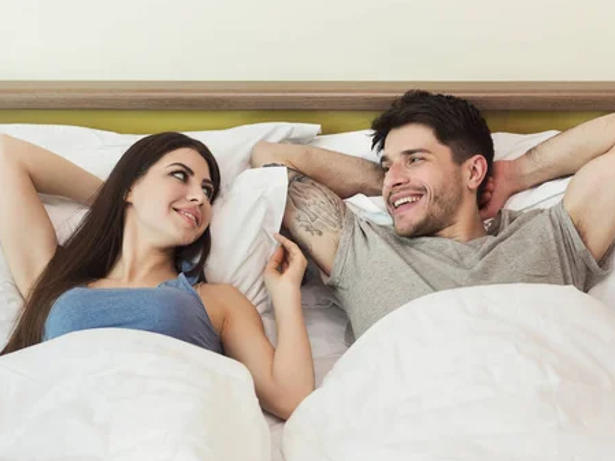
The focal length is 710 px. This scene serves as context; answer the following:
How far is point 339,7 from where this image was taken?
179 cm

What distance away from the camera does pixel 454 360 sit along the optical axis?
1123 millimetres

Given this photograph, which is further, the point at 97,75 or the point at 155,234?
the point at 97,75

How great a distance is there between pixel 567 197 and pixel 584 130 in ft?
0.58

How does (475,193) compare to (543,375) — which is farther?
(475,193)

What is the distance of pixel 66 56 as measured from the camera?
180 cm

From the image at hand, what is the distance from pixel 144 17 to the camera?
1.78 m

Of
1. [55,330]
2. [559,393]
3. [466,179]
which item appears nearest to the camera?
[559,393]

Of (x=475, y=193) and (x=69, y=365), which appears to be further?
(x=475, y=193)

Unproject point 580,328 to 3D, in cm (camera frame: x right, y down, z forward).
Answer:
(45, 16, 120)

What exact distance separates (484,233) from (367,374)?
0.58 m

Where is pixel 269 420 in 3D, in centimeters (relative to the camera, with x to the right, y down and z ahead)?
(-7, 36, 133)

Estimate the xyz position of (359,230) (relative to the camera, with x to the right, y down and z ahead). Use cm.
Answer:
(11, 0, 157)

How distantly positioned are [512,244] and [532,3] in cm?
69

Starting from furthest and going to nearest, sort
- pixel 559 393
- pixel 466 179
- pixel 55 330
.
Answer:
1. pixel 466 179
2. pixel 55 330
3. pixel 559 393

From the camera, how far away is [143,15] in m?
1.78

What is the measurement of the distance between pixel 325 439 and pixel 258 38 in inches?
42.1

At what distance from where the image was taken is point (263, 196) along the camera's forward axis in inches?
62.7

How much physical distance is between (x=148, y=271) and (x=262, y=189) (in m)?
0.31

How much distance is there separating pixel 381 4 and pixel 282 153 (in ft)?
1.56

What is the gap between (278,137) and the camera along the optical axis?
172cm

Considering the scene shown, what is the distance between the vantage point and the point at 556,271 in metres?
1.45

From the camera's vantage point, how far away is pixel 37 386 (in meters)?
1.09
